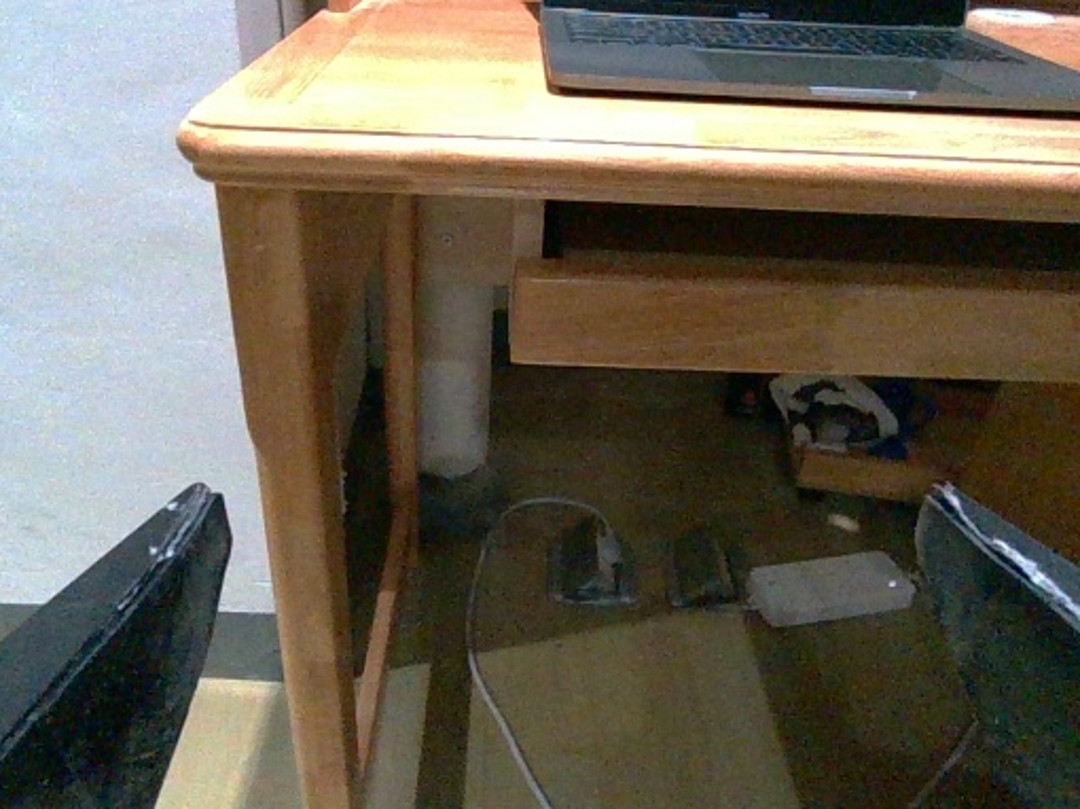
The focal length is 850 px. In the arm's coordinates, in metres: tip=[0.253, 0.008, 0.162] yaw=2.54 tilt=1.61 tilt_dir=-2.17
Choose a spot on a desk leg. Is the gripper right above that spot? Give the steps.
Desk leg: pixel (301, 248)
Where the gripper would land: (551, 775)
Offset right in the picture ≈ -0.099 m
Offset up in the picture ≈ 0.292 m
Picture right, in the arm's axes = (cos(yaw), sin(yaw)) = (cos(2.54), sin(2.54)) = (-0.824, 0.566)
Picture up, in the arm's axes = (-sin(yaw), cos(yaw)) = (-0.566, -0.824)
Move = offset right · picture right + offset up · picture up = -0.099 · (-0.824, 0.566) + 0.292 · (-0.566, -0.824) = (-0.084, -0.297) m
Goal = tip + move = (0.253, 0.008) + (-0.084, -0.297) = (0.169, -0.289) m
Length of the move = √((-0.084)² + (-0.297)²) = 0.309 m
Lined up (within 0.02 m)? 0.309 ≥ 0.02, so no
